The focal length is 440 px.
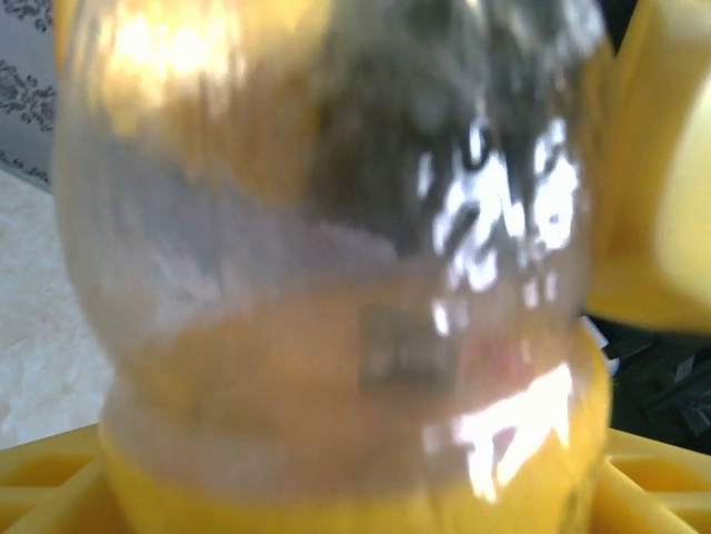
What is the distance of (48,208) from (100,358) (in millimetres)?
239

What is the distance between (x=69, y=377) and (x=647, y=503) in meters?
0.501

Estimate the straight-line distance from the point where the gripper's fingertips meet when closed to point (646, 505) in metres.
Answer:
0.053

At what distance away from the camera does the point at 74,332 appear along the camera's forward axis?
18.56 inches

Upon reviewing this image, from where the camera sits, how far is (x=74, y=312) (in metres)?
0.488

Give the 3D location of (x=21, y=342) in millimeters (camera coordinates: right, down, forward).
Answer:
(-328, 72, 434)

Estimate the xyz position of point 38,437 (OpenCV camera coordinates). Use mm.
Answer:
(-277, 149, 386)

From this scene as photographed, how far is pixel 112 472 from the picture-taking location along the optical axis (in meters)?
0.066

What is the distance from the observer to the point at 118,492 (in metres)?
0.065

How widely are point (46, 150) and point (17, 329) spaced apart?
312 millimetres

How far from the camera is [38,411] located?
0.400 meters

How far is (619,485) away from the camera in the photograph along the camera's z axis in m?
0.062

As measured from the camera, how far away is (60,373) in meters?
0.433

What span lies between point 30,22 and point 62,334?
15.13 inches

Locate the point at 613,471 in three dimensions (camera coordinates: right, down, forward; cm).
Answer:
(4.0, 3.0, 6.6)

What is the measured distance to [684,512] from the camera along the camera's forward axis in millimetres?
58

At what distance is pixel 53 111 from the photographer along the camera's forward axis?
1.935ft
